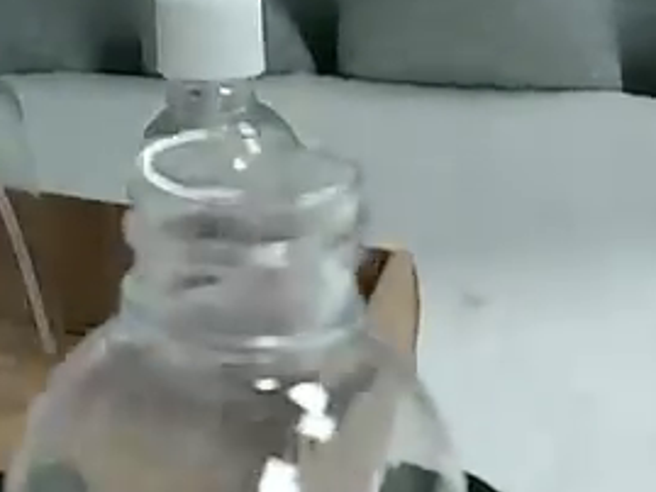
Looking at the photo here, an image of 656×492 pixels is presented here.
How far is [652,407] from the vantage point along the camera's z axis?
303mm

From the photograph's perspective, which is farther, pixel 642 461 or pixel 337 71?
pixel 337 71

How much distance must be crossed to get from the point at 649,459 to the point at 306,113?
20.8 centimetres

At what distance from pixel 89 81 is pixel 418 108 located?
0.462ft

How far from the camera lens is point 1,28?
0.46m

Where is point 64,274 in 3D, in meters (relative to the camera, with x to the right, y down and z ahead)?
(-0.077, 0.008, 0.318)

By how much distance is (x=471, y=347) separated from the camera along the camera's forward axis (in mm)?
323

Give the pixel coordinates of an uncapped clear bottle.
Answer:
[228,476]

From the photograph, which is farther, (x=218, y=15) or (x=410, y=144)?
(x=410, y=144)

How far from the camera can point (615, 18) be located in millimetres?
423

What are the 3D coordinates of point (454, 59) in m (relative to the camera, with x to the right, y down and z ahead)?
(0.048, -0.071, 0.438)

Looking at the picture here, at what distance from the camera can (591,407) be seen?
30.2cm

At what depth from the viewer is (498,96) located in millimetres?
456

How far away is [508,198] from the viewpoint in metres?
0.39

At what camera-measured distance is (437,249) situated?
1.197 feet

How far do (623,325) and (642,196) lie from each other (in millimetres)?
76

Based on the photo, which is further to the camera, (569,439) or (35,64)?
(35,64)

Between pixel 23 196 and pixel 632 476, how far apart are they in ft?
0.58
